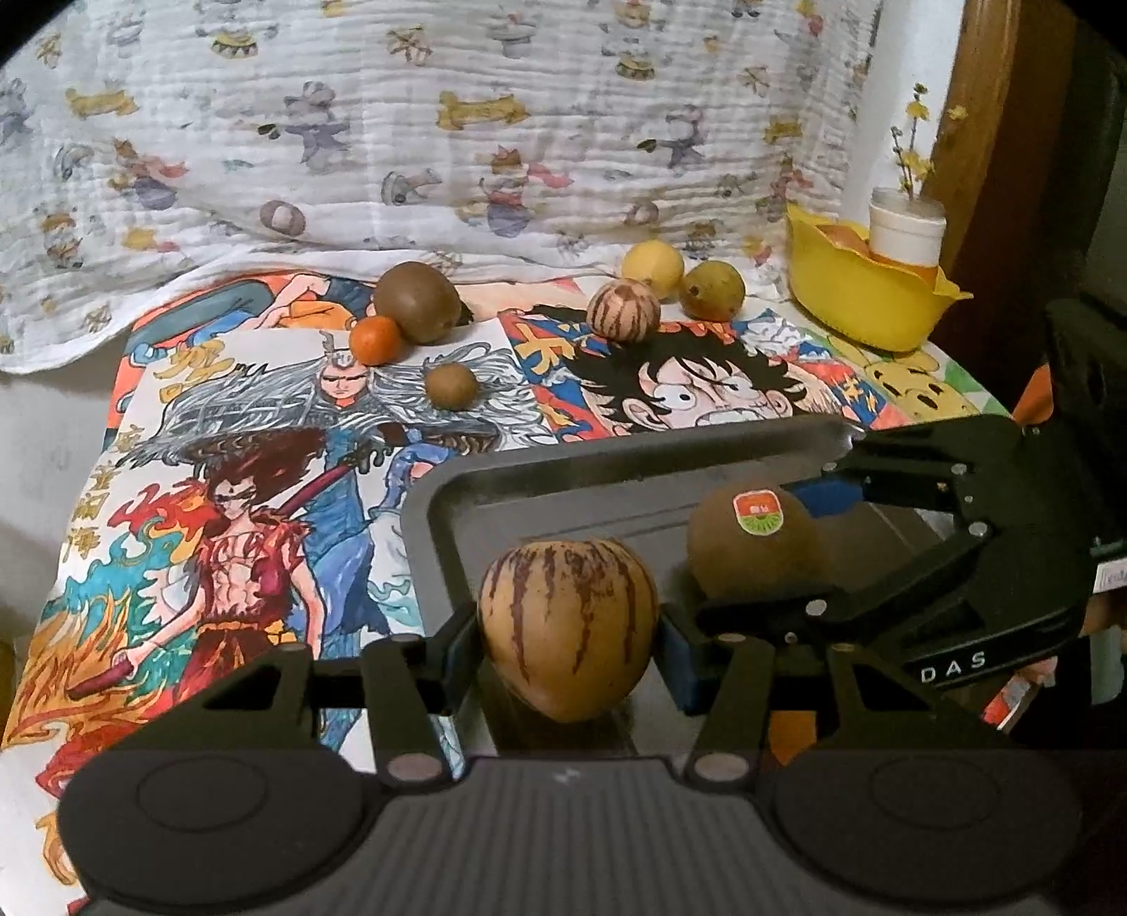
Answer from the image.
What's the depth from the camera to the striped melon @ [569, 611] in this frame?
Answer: 0.12 m
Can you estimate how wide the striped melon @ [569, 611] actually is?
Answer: 0.04 m
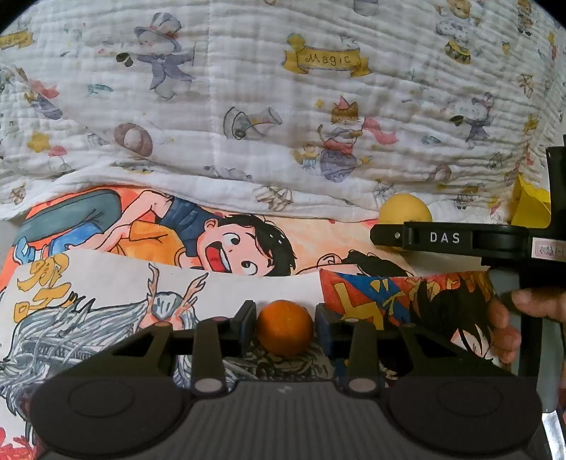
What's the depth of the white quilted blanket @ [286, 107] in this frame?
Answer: 0.19 m
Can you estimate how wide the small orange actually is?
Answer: 0.03 m
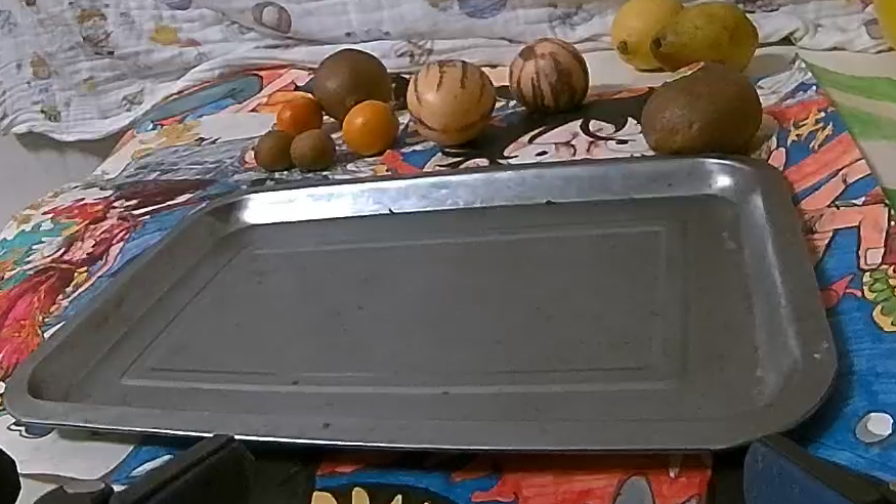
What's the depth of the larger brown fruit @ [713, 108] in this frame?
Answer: 0.36 m
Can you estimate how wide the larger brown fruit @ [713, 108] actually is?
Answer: 0.06 m
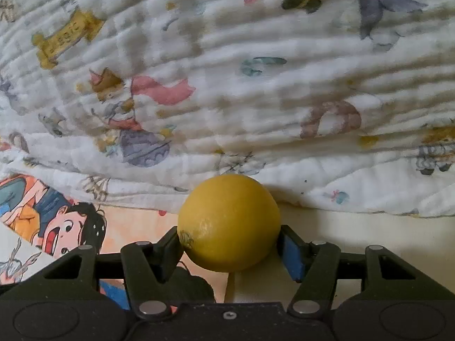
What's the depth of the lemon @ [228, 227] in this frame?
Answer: 0.12 m
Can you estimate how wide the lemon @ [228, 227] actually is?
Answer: 0.05 m
